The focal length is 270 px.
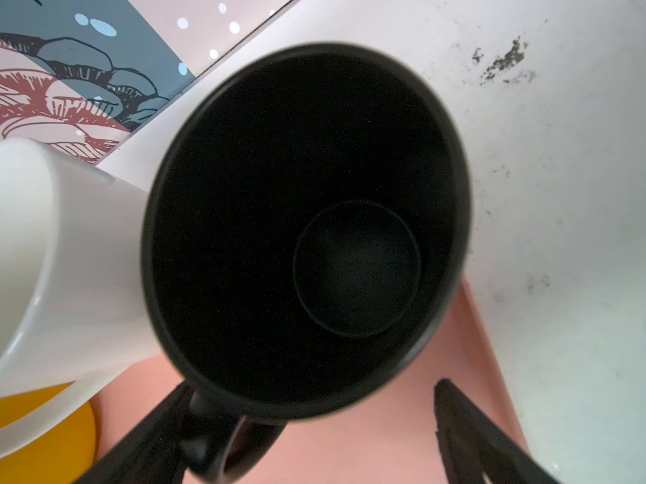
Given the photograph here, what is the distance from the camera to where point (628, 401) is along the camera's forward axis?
110 mm

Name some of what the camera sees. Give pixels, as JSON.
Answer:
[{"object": "matte black mug", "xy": [307, 230]}]

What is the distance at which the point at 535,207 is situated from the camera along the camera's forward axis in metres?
0.134

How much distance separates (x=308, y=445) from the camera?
0.458 feet

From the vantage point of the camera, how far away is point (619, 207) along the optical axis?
0.124 metres

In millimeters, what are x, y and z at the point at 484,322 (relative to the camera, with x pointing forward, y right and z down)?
(130, 76, 35)

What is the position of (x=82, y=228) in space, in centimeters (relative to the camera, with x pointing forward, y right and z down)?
(8.2, -7.4, -0.4)

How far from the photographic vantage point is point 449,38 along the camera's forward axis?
16.6 centimetres

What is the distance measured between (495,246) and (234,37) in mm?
269

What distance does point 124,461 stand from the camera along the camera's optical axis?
2.40 inches

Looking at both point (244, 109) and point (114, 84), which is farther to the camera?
point (114, 84)

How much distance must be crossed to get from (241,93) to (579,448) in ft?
0.577

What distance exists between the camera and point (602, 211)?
126mm

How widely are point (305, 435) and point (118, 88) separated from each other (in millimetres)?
305

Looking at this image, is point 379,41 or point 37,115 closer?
point 379,41

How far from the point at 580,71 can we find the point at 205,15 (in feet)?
0.879

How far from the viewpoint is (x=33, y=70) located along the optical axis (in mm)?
210

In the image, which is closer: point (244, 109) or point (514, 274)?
point (244, 109)
